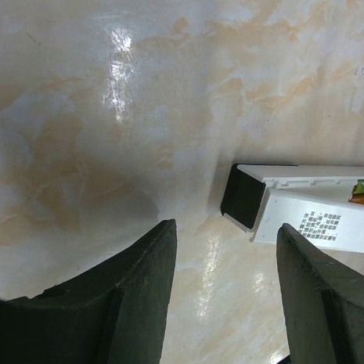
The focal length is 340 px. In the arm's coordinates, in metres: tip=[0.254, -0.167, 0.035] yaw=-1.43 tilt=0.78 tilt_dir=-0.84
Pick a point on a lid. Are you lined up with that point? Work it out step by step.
Lid: at (340, 227)
Where the gripper would land if lowered straight down: (193, 210)
Gap right in the image ≈ 0.065 m
Gap up in the image ≈ -0.016 m
Image right, in the arm's axes = (cos(yaw), sin(yaw)) = (cos(-1.43), sin(-1.43)) = (0.140, -0.990)
Image up, in the arm's axes = (-sin(yaw), cos(yaw)) = (0.990, 0.140)
Move = gap right × image right + gap up × image up = 0.065 × (0.140, -0.990) + (-0.016) × (0.990, 0.140) = (-0.007, -0.067) m
New position = tip + move = (0.254, -0.167) + (-0.007, -0.067) = (0.247, -0.234) m
Distance to move = √((-0.007)² + (-0.067)²) = 0.067 m
Lined up (within 0.02 m)? 0.067 ≥ 0.02, so no
